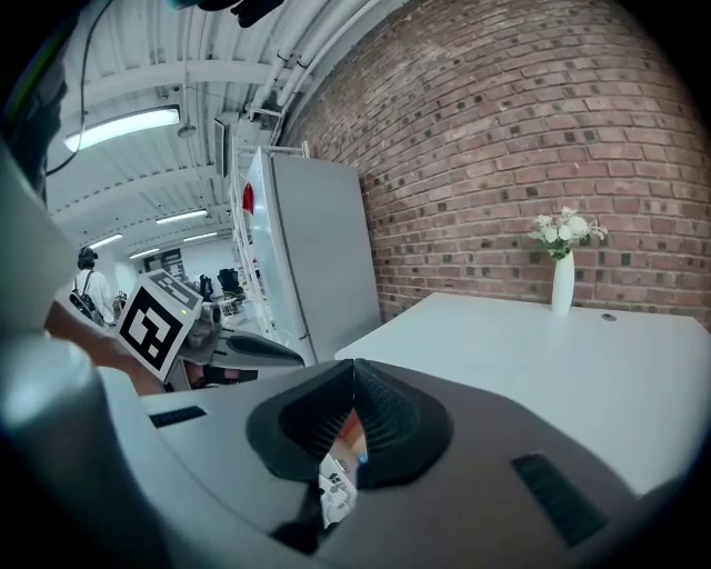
1. how far behind the point at (294, 237), depth-wise, is the point at (342, 308) in inches? Reply in plain English.
Subtracting the depth of the point at (294, 237) from that of the point at (342, 308) gives 7.5 in.
2. Looking at this photo, is the point at (377, 242) farther from the camera than the point at (341, 281)? Answer yes or no.
yes
3. What distance is the point at (458, 269) from the camera at in inches? Reply in plain English.
In this image, the depth of the point at (458, 269) is roughly 27.2 in.
4. Let me know whether the point at (381, 358) is farther from the camera than 30 in. Answer yes or no.
no
5. Give me the depth of the point at (301, 287). (in inches) Reply in plain English.
The point at (301, 287) sits 28.2 in from the camera.
